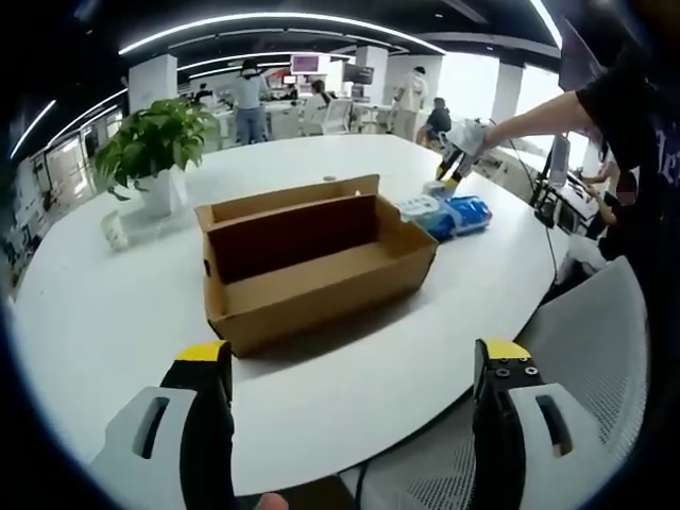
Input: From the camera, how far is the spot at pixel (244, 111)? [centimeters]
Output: I'd estimate 211.8 cm.
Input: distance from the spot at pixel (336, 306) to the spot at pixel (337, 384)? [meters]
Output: Straight line: 0.093 m.
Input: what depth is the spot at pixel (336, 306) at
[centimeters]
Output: That's 25.4 cm.
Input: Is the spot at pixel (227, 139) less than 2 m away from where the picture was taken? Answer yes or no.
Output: no
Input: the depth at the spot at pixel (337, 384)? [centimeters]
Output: Estimated at 22.2 cm.
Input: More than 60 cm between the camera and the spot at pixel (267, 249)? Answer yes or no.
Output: no
